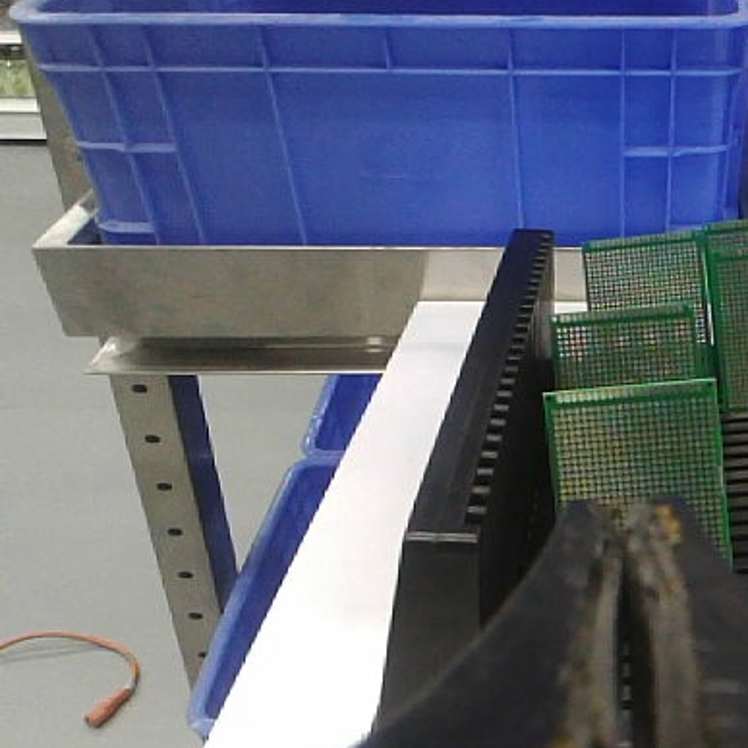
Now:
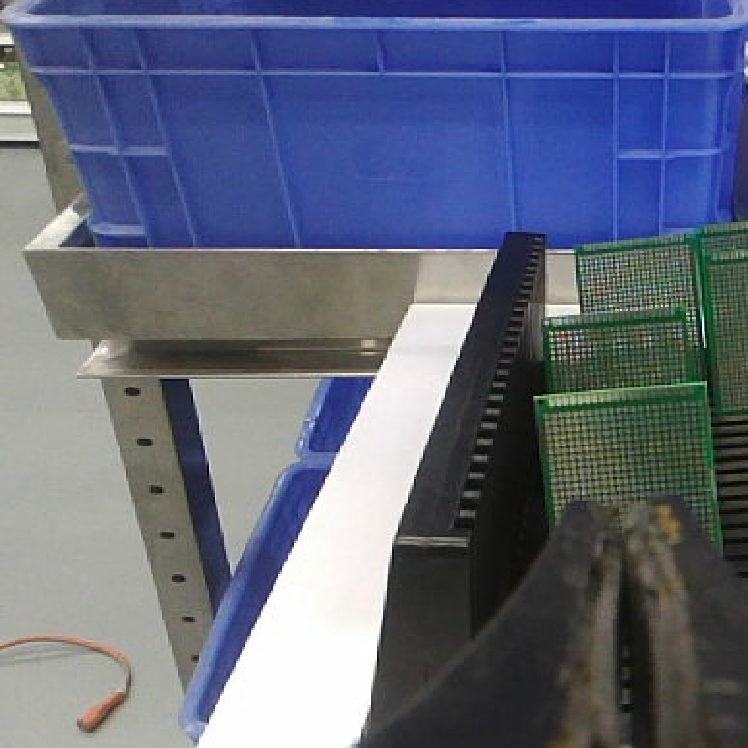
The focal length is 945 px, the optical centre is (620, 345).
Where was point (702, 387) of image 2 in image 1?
[710, 384]
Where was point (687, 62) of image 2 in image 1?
[694, 60]
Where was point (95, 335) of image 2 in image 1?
[103, 332]
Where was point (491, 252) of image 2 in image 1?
[498, 249]
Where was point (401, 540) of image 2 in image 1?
[411, 535]
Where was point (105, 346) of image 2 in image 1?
[113, 343]
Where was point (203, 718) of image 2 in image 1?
[211, 714]
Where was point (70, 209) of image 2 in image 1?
[78, 206]
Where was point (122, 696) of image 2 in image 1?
[130, 693]
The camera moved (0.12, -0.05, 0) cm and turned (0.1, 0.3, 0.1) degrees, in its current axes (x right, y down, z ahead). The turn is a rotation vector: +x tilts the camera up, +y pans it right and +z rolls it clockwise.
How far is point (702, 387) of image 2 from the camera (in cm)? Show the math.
Same point in image 1: (710, 384)
Lens distortion: small
With the camera's turn undone = (710, 384) rotated by (-0.1, -0.3, -0.1) degrees = (705, 385)
Disparity in x = 705 - 702 = 3 px, too small to triangulate
Depth by eye ≈ 32.2 cm
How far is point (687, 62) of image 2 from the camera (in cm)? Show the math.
Same point in image 1: (694, 60)
Lens distortion: small
With the camera's turn undone = (694, 60) rotated by (-0.1, -0.3, -0.1) degrees = (688, 62)
Disparity in x = 688 - 687 = 1 px, too small to triangulate
Depth by eye ≈ 53.8 cm
